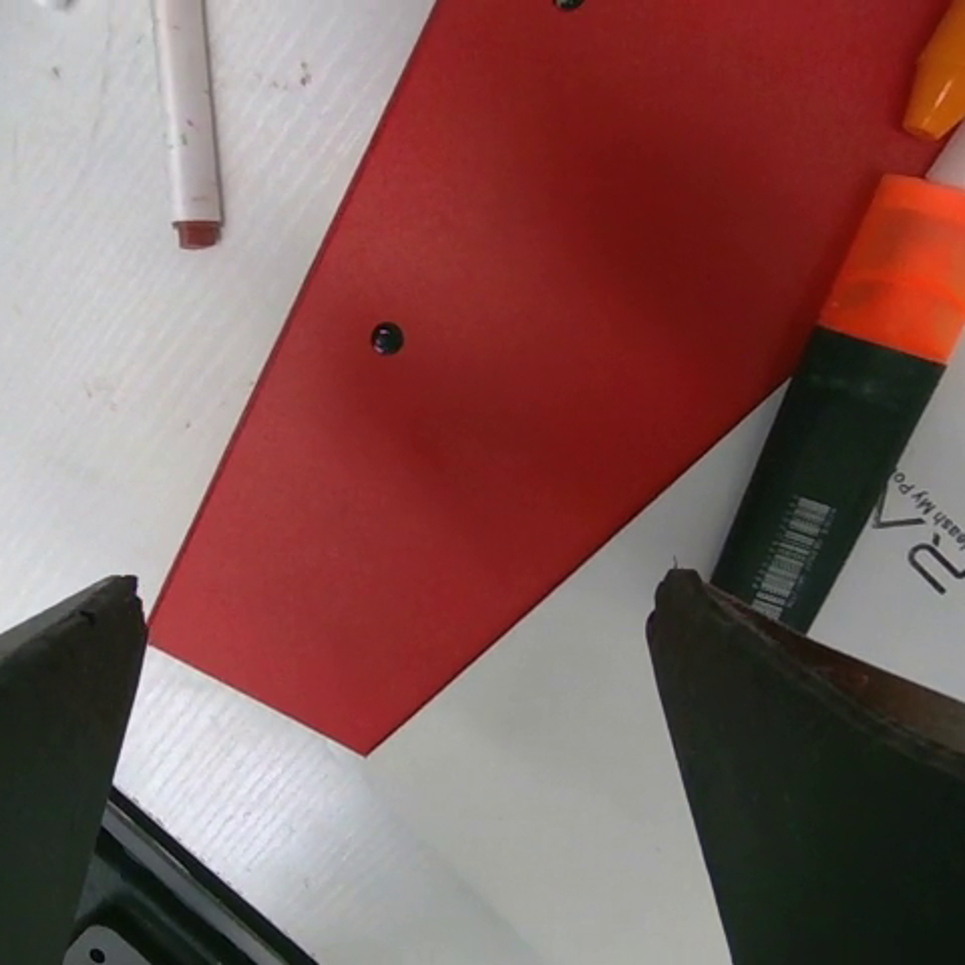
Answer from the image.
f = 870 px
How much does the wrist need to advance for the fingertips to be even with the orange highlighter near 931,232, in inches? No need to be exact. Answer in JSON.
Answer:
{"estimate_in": 3}
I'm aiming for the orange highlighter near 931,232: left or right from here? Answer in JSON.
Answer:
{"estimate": "right"}
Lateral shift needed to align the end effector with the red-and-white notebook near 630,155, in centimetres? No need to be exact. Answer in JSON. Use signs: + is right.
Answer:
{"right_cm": 5}
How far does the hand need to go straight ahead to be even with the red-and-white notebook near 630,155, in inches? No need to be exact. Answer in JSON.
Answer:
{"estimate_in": 4}
